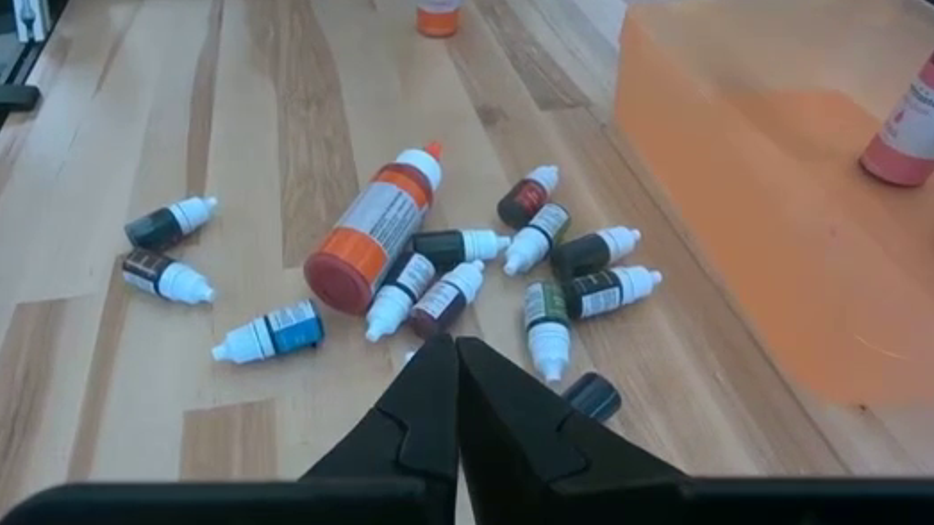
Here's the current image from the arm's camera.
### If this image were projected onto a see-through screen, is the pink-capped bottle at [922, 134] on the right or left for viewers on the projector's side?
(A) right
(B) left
A

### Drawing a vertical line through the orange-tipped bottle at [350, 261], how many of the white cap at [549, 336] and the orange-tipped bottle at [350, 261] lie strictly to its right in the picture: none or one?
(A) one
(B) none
A

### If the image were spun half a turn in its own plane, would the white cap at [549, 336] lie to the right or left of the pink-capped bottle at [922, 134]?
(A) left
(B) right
B

